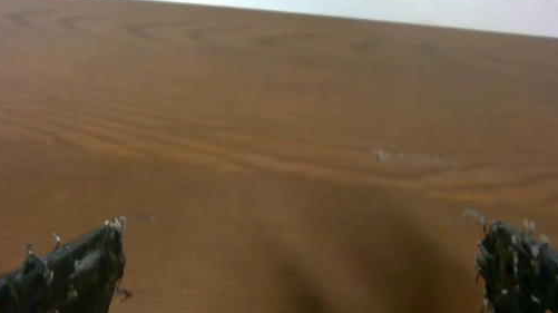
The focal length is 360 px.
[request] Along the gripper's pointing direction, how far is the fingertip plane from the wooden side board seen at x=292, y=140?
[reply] about 246 millimeters
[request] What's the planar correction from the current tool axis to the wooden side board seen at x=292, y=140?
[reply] left by 2 millimeters; down by 85 millimeters
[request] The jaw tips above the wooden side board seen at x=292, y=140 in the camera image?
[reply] no
